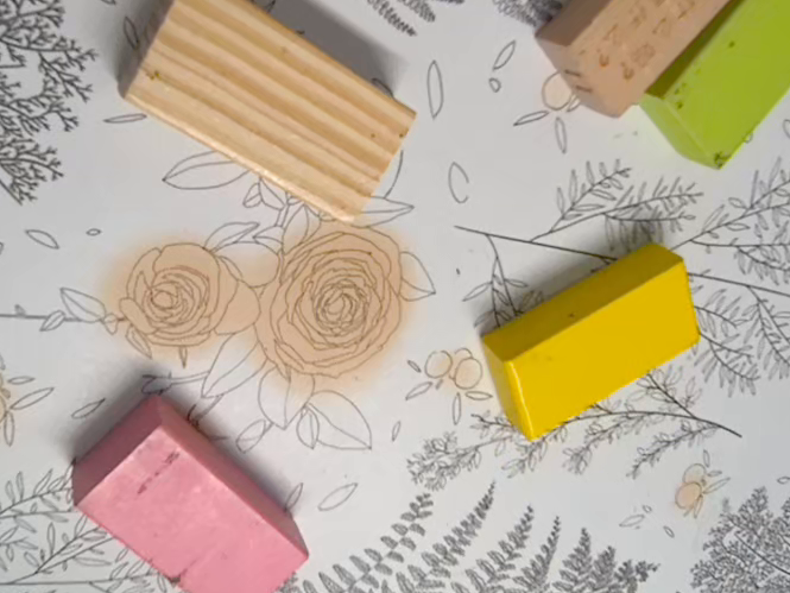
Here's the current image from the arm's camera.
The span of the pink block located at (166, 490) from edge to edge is 1.2 inches.
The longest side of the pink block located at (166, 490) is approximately 2.4 inches.
